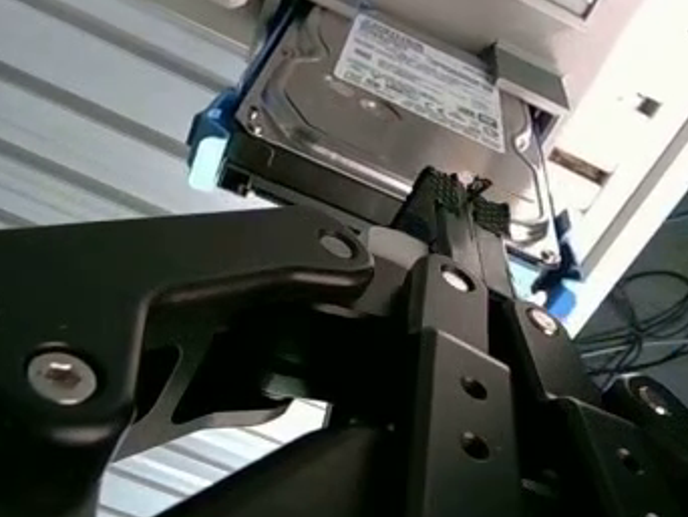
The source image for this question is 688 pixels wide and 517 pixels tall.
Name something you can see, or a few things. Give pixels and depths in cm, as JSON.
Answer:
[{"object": "disk", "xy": [389, 85], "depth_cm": 26.5}]

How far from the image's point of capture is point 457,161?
24.2cm

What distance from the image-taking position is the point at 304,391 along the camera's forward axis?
0.367ft

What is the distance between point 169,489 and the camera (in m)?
0.521

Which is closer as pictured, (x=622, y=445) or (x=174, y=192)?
(x=622, y=445)

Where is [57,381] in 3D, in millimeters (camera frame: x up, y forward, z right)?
(-11, 72, -25)

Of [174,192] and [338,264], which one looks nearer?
[338,264]

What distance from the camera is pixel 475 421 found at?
0.088 meters

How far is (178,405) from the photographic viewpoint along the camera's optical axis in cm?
10.1

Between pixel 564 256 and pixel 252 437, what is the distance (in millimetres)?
305

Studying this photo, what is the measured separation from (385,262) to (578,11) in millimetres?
231

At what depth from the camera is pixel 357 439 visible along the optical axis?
8.8 cm

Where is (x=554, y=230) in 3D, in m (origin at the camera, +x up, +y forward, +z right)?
(0.008, 0.237, 0.064)

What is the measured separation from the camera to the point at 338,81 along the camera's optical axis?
0.250 metres

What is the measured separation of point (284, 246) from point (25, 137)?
0.327 metres

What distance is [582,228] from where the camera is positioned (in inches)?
15.24

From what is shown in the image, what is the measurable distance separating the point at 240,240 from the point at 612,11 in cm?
27.0

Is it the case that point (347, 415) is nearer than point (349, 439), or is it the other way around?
point (349, 439)
